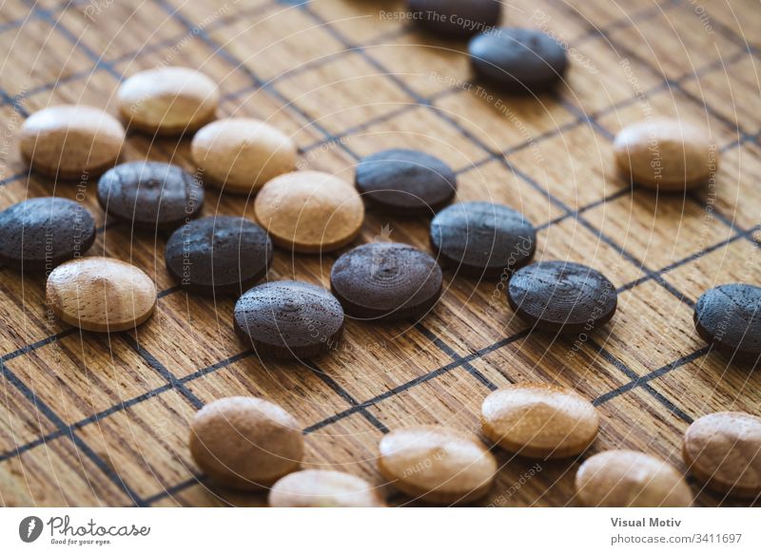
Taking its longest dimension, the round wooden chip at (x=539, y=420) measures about 21 mm.
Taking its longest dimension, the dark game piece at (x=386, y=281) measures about 21 mm.
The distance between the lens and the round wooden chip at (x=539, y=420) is 283 mm.
